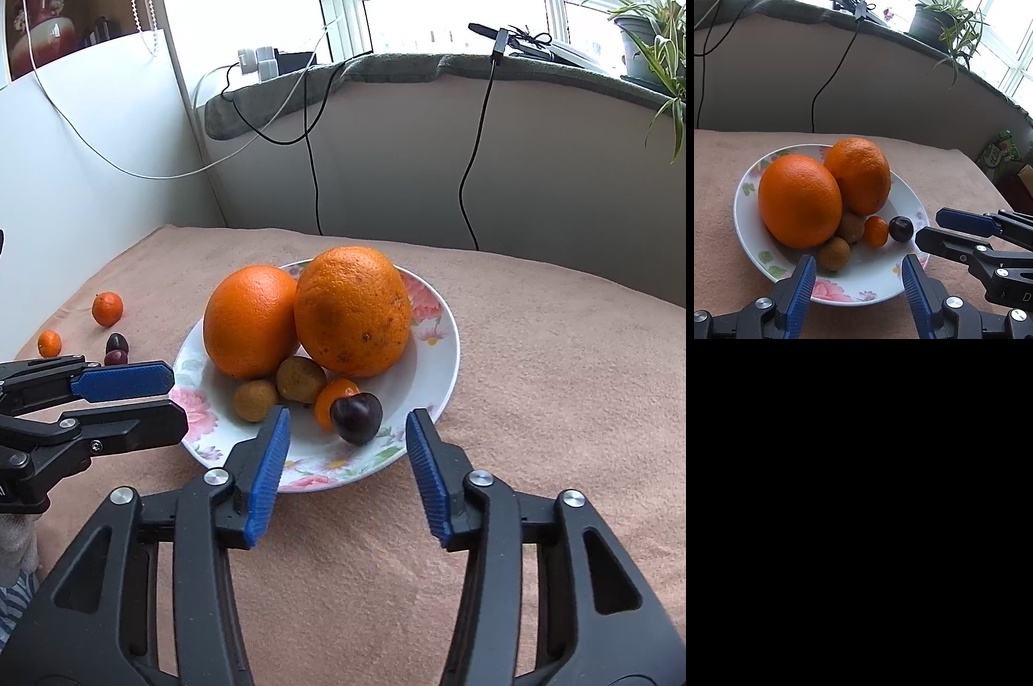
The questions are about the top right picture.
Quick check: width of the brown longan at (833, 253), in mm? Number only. 27
